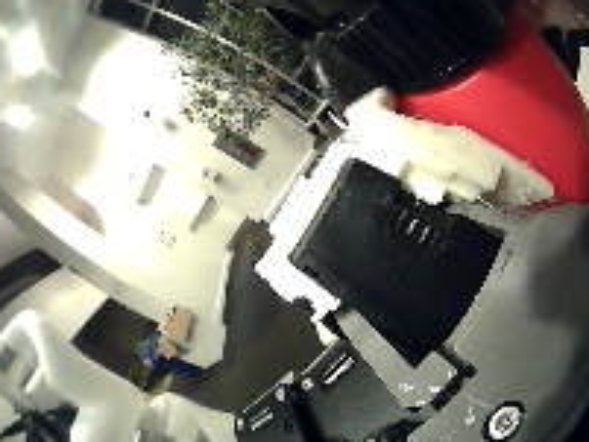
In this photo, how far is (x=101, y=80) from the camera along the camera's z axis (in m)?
1.94

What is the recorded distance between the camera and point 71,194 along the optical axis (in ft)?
8.12

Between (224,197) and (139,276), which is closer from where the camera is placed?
(139,276)

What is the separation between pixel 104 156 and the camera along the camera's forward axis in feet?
8.12

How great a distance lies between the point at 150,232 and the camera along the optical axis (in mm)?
3111

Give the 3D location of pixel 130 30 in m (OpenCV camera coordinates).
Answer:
(-2.123, -2.601, 1.817)

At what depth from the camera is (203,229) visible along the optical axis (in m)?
3.37

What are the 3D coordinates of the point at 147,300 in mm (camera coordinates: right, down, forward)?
(-1785, 1068, 2395)

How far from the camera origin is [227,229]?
3471 millimetres

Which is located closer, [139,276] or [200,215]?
[139,276]

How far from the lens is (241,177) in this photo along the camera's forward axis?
3.12m

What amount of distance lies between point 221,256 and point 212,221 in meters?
0.63

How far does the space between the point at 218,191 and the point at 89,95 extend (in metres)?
2.44

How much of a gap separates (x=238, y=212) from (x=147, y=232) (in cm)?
153.2

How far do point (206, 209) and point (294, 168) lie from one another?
1.49 meters

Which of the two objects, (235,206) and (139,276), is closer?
(139,276)

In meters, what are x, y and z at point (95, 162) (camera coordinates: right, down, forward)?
(-2.979, -0.827, 2.459)

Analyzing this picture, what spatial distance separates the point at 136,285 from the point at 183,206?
137.8cm

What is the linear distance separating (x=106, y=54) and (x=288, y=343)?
404.1 centimetres

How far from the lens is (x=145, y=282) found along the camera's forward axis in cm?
244.7

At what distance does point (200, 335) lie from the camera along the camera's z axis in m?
2.26
